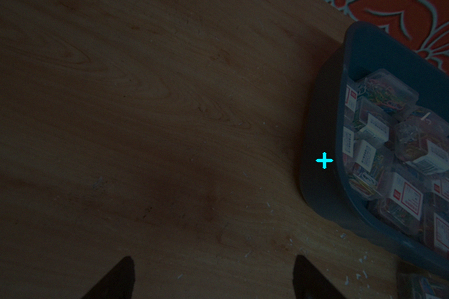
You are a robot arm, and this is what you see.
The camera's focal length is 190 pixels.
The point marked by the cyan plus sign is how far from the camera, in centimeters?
17.0 cm

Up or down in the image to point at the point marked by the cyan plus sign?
up

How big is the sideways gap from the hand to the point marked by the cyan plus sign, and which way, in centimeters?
10.1 cm right

